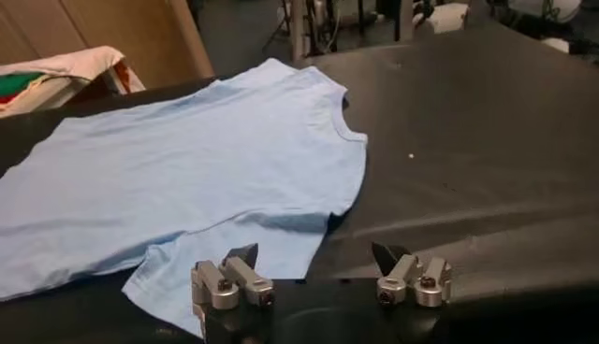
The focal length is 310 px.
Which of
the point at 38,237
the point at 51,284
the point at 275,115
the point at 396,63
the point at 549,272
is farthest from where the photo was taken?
the point at 396,63

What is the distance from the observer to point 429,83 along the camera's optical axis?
1.410 feet

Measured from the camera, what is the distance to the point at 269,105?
42.1 centimetres

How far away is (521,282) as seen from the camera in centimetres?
21.7

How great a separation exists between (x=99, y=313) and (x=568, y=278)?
347 millimetres

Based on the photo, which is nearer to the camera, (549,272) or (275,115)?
(549,272)

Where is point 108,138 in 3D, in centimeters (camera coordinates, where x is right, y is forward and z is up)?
(-25.5, 40.4, 5.0)

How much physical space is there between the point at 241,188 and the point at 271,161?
4.7 centimetres

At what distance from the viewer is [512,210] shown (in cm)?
26.3

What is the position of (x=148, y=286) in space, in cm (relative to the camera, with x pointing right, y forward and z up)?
(-11.8, 23.6, -8.5)

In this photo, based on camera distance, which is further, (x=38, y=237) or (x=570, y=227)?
(x=38, y=237)

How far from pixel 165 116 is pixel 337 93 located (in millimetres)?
244

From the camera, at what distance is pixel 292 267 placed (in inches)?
9.39

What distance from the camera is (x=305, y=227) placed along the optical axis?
0.261 m

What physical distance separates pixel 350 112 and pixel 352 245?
0.656ft

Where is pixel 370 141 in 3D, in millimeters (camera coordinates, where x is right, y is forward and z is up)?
(78, 349, 40)

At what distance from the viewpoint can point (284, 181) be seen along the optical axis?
12.17 inches

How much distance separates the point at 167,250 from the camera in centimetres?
26.0

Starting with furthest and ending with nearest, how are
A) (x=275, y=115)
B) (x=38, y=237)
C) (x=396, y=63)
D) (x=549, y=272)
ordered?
(x=396, y=63) → (x=275, y=115) → (x=38, y=237) → (x=549, y=272)

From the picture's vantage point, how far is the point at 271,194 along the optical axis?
0.978 feet

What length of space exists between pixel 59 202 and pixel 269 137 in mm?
234

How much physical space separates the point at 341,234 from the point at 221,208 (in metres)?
0.115

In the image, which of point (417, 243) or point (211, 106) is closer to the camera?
point (417, 243)
